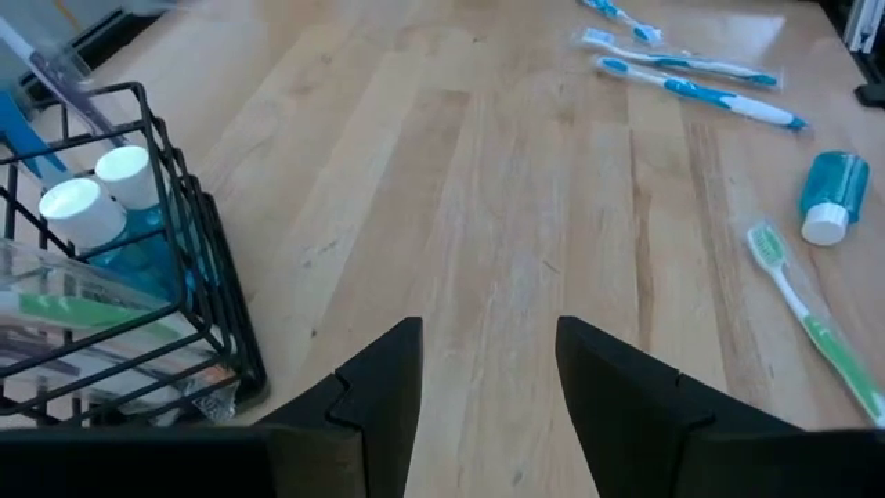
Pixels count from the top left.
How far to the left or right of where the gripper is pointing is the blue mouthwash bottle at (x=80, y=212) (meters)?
left: 0.156 m
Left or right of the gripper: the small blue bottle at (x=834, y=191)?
right
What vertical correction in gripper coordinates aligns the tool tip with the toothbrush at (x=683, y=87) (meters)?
up: 0.059 m
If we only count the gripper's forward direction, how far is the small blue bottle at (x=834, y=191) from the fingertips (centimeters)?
21.2 cm
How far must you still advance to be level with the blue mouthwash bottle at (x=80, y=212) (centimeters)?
7.5 cm
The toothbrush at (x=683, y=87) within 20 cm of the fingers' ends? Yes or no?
no
